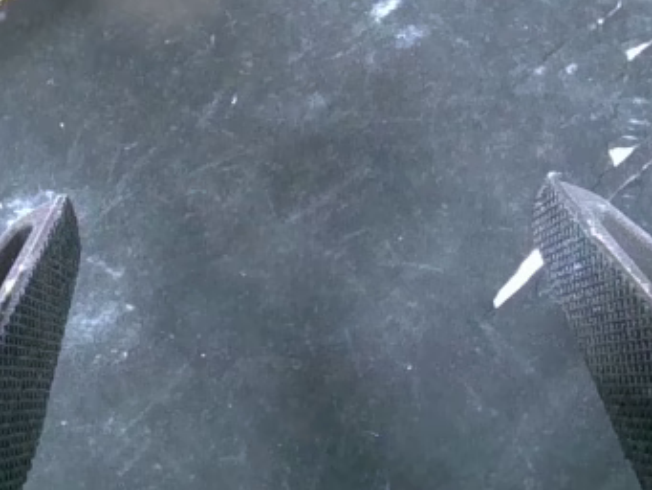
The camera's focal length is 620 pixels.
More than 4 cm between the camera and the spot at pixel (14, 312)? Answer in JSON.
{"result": true}
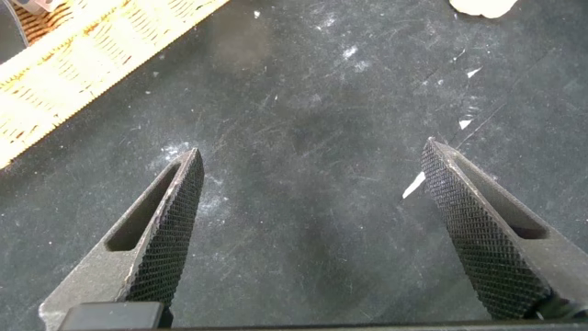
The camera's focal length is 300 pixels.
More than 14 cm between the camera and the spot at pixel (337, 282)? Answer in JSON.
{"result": true}
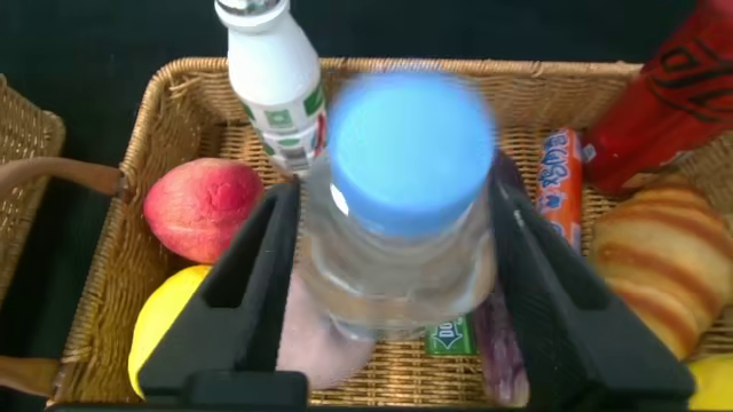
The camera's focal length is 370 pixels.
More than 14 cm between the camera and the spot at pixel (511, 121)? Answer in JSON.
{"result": true}
